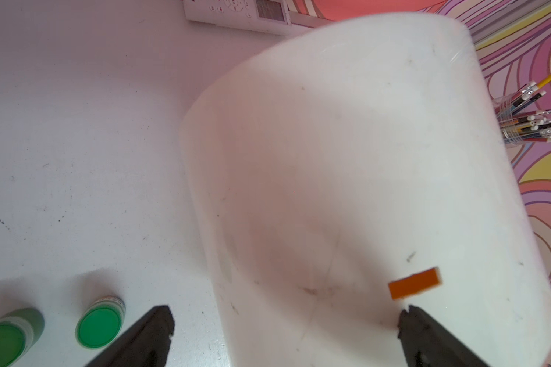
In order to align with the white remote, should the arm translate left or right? Left
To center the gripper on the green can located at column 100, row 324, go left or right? Left
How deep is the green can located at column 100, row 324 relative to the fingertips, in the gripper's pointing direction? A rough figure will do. Roughly 8 cm
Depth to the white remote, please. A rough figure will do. Roughly 32 cm
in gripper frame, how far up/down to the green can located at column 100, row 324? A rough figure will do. 11 cm down
